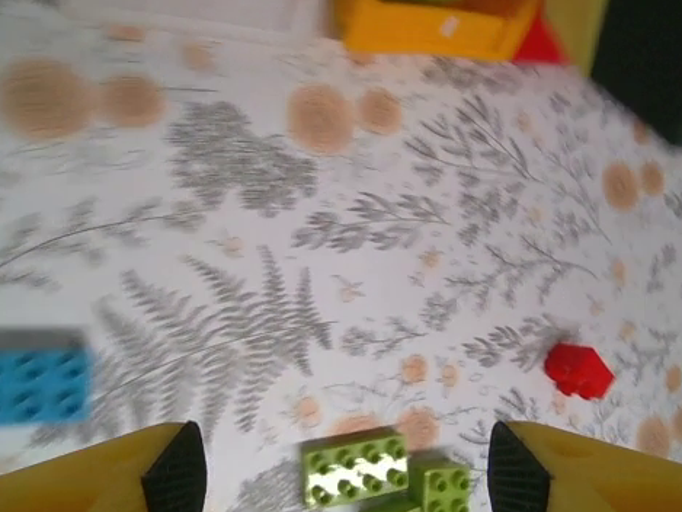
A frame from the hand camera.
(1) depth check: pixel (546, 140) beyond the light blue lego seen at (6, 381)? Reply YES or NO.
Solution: YES
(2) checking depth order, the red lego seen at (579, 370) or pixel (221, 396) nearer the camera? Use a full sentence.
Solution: Of the red lego seen at (579, 370) and pixel (221, 396), the lower depth value goes to pixel (221, 396).
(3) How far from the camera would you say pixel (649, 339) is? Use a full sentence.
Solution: As far as I can tell, pixel (649, 339) is 451 mm from the camera.
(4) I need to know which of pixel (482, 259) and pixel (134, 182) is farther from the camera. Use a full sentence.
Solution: Of pixel (482, 259) and pixel (134, 182), the one sitting further away is pixel (482, 259).
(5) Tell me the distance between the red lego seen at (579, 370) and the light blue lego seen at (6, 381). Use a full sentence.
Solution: The distance of the red lego seen at (579, 370) from the light blue lego seen at (6, 381) is about 329 mm.
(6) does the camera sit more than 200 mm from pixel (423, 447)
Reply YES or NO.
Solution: YES
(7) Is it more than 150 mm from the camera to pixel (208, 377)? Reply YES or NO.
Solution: YES
